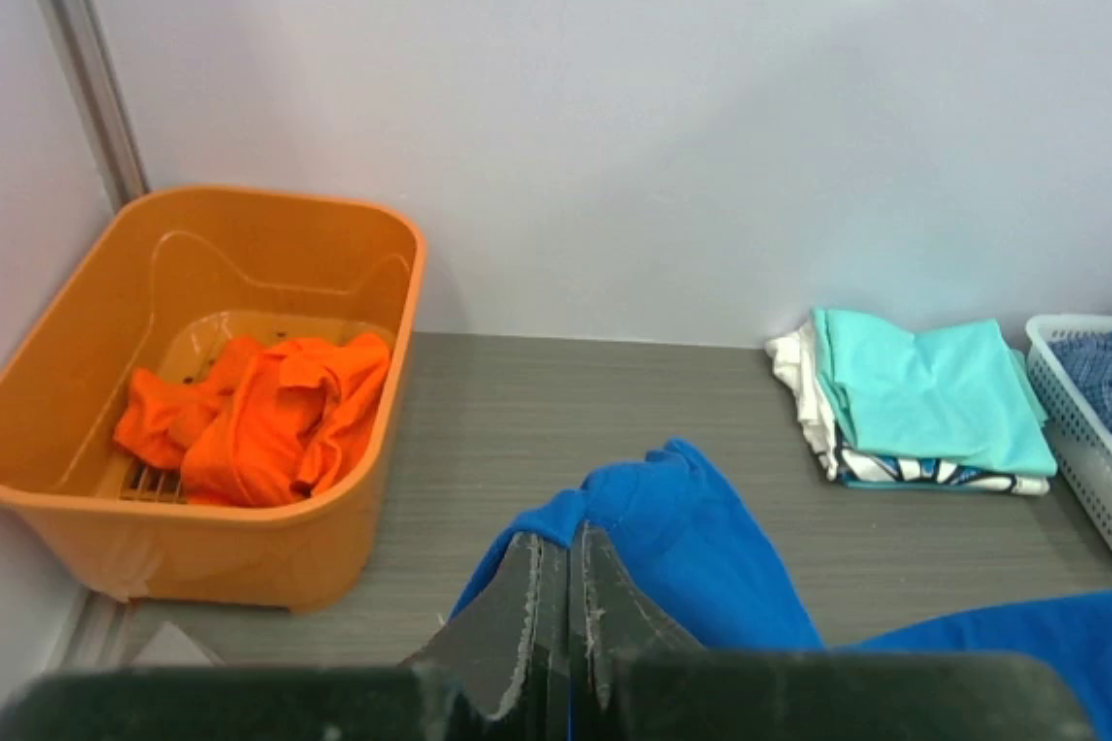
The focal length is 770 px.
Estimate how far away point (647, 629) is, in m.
0.09
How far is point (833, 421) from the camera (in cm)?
80.4
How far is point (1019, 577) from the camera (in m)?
0.75
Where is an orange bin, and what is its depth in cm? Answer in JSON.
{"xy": [200, 266], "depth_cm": 75.1}
